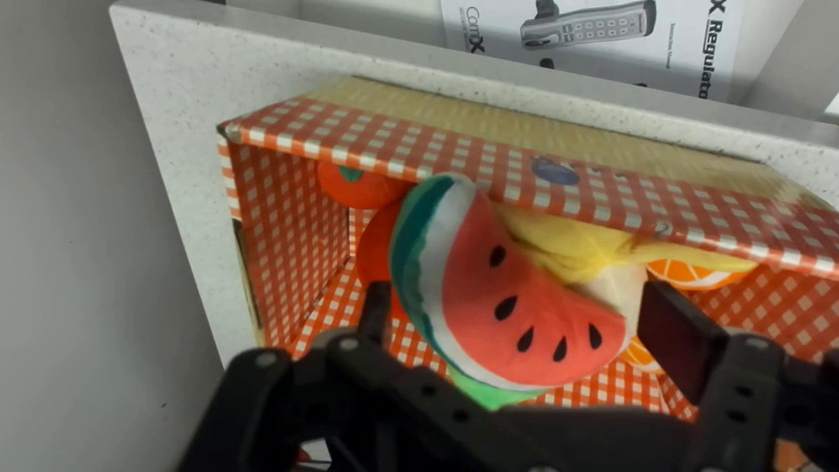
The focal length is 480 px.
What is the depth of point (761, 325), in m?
0.23
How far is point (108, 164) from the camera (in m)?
0.41
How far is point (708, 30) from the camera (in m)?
0.34
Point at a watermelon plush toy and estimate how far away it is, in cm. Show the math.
Position in the image: (522, 336)
Edges: (440, 354), (526, 258)
Apparent size = √((526 − 440)² + (354 − 258)²) = 129 px
Actual size ≈ 4.8 cm
Depth = focal length × actual size / apparent size = 480 × 4.8 / 129 = 17.9 cm
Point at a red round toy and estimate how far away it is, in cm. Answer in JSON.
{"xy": [359, 189], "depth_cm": 24.0}
